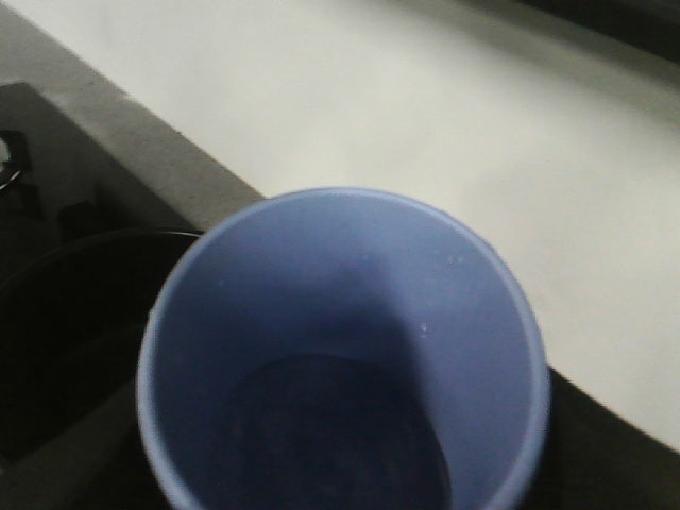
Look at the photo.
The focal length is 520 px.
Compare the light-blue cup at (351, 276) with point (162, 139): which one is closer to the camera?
the light-blue cup at (351, 276)
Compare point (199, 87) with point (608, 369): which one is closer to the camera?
point (608, 369)
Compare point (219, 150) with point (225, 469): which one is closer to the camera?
point (225, 469)
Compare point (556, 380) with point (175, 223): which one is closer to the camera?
point (556, 380)
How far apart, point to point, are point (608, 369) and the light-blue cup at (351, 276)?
approx. 33.0 centimetres
